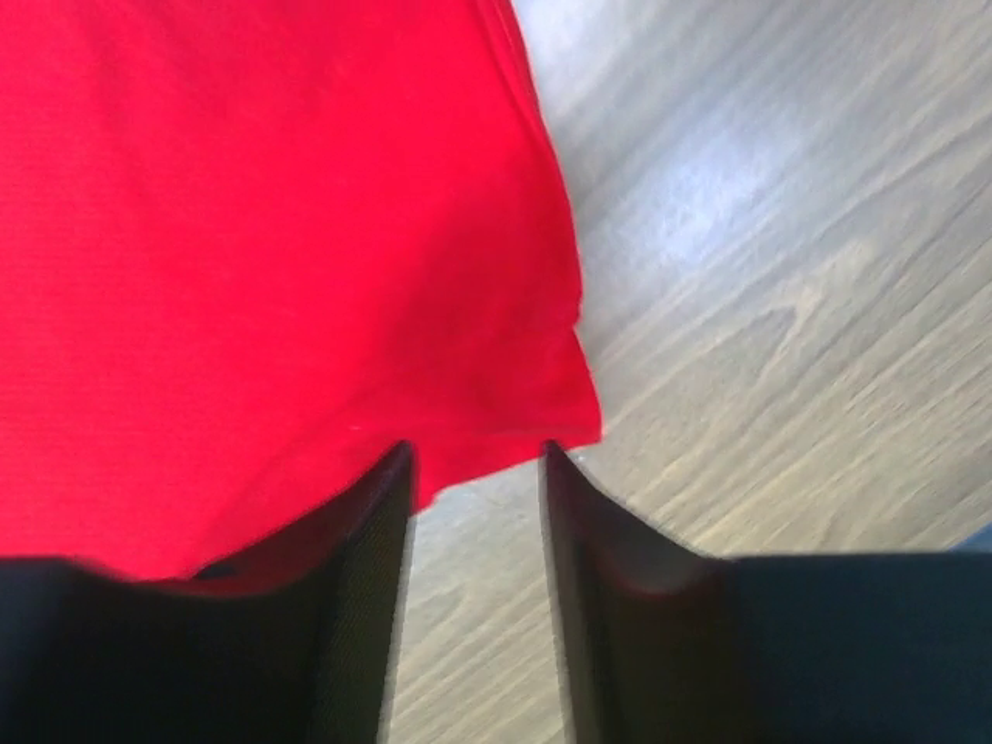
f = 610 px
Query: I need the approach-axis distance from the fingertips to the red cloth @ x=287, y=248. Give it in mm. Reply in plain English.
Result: Close to 64 millimetres.
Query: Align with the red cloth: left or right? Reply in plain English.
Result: Easy: left.
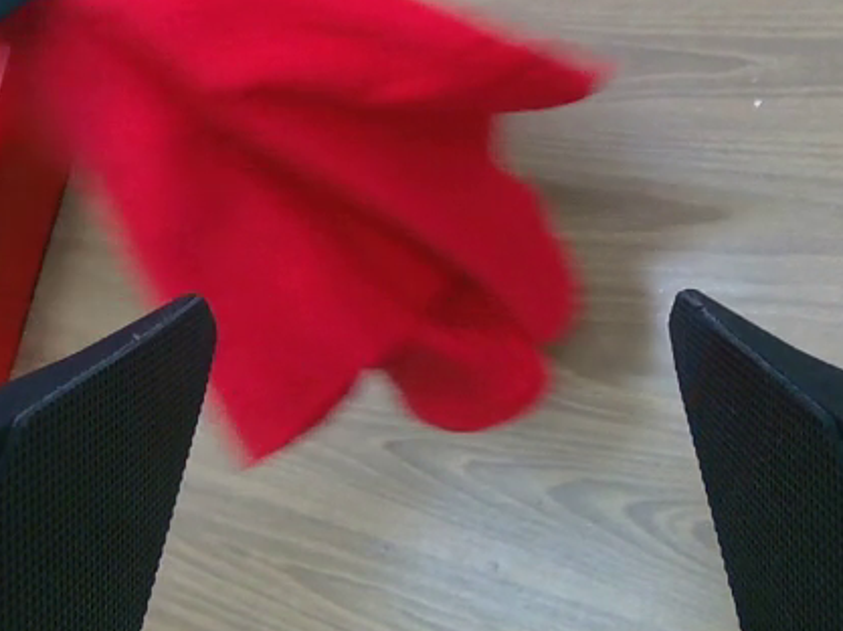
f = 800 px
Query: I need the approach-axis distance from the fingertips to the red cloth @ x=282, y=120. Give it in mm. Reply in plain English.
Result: Close to 82 millimetres.
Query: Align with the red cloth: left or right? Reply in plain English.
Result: Easy: left.
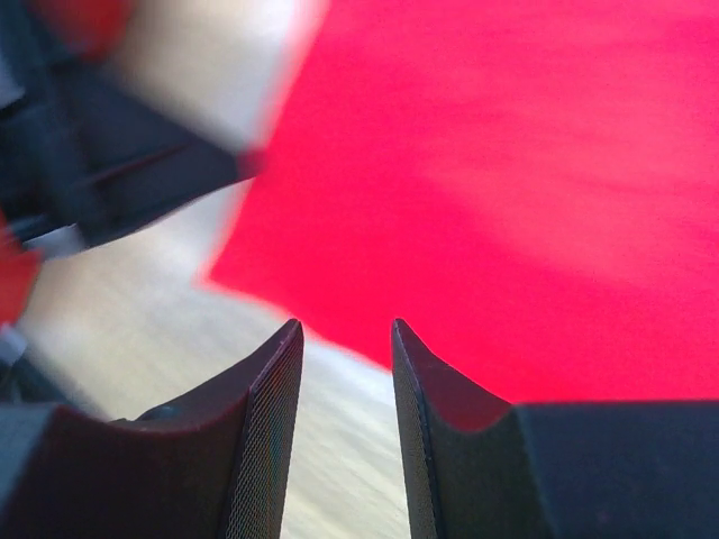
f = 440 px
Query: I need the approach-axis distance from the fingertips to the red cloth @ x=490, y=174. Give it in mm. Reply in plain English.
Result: Close to 88 millimetres.
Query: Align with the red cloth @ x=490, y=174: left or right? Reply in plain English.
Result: Easy: right.
